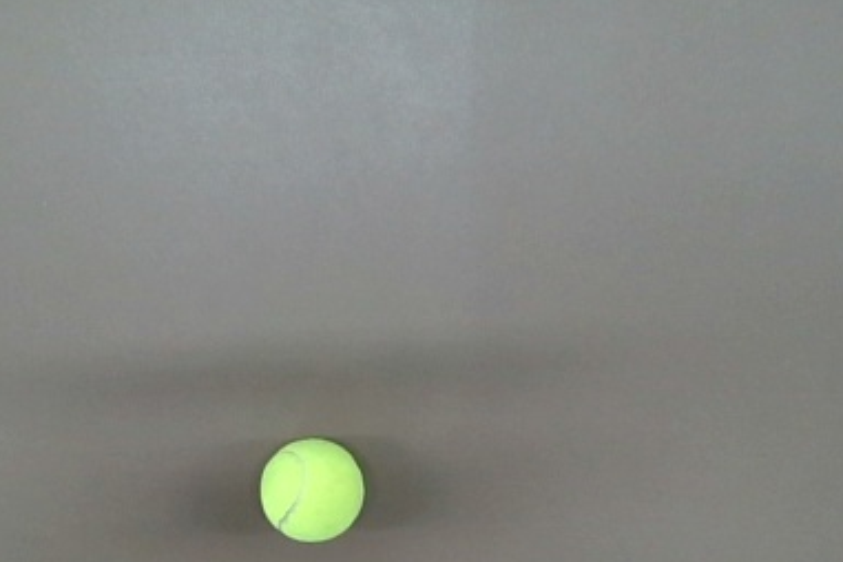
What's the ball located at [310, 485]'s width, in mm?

roughly 64mm

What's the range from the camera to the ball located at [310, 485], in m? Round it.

roughly 0.51m

